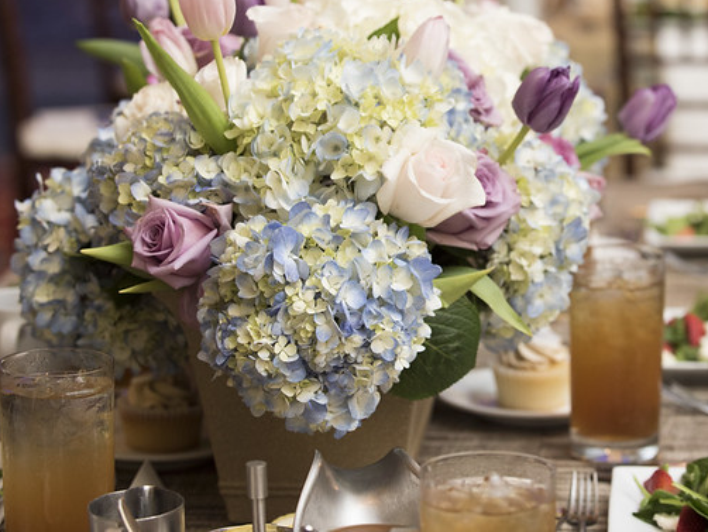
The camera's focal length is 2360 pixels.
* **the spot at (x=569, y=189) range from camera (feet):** 5.1
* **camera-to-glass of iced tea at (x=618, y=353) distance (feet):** 5.2
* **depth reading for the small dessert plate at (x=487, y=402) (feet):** 5.6
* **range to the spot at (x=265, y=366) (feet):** 4.6
